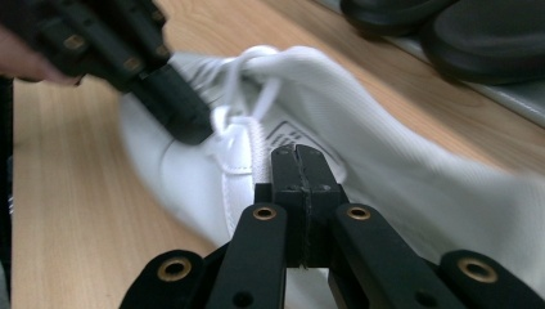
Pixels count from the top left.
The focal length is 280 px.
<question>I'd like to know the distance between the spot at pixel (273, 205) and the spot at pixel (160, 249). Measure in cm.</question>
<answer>14.6 cm.</answer>
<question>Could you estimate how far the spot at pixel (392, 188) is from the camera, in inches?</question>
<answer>5.9 in.</answer>
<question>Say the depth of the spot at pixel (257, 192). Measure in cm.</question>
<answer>8.9 cm.</answer>
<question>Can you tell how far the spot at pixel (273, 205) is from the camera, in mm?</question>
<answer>75 mm.</answer>
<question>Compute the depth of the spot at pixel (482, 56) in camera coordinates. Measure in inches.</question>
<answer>7.2 in.</answer>
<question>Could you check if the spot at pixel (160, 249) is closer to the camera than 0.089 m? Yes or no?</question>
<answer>No.</answer>
